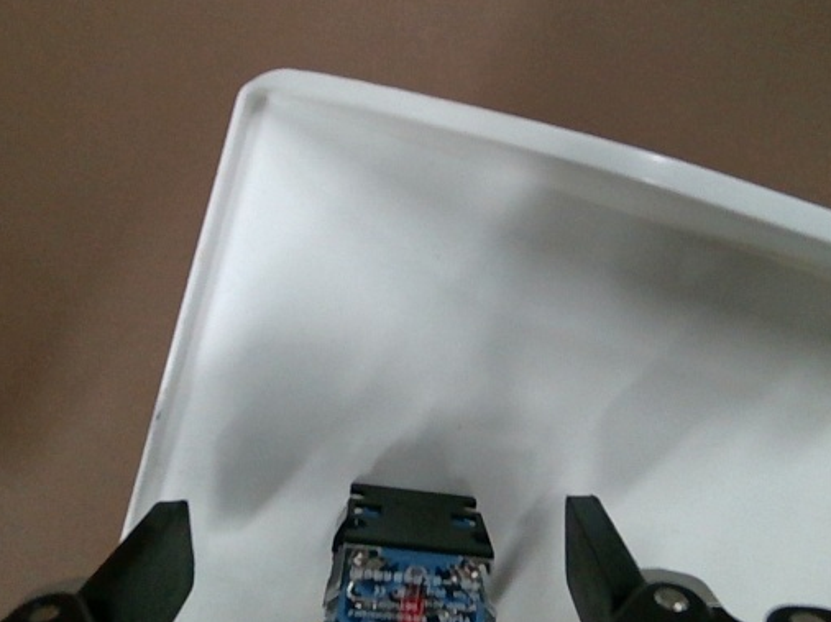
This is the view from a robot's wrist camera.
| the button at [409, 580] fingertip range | 0.019 m. |
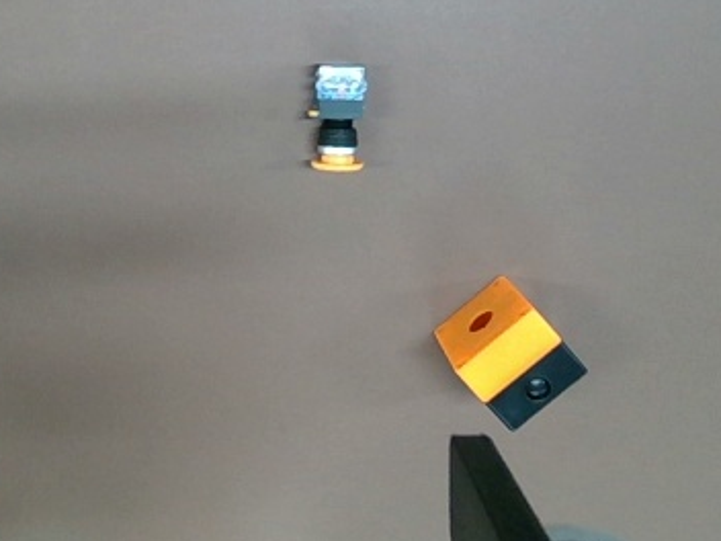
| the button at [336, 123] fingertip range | 0.436 m. |
